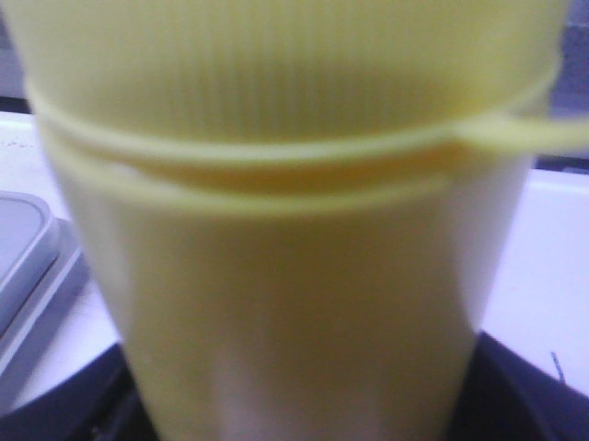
**how much do we shift the wrist sideways to center the fingers on the cup located at 291,176**
0.003 m to the left.

**From the hand camera, give the cup located at 291,176's vertical offset from the gripper centerline.
A: 0.046 m down B: 0.046 m up**
B

**Work out how far the cup located at 291,176 is from the camera's viewpoint.
A: 0.177 m B: 0.088 m**
B

